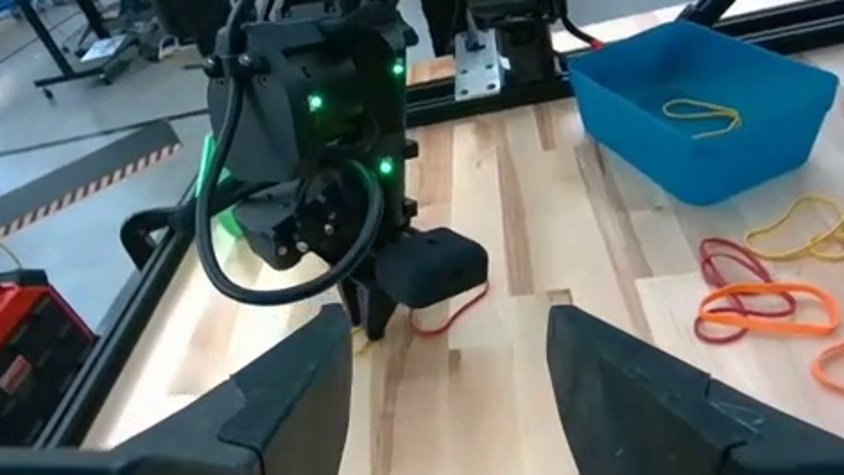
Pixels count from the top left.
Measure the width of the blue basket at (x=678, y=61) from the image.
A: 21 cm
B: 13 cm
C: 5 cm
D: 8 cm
A
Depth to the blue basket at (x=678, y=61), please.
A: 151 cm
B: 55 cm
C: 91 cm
B
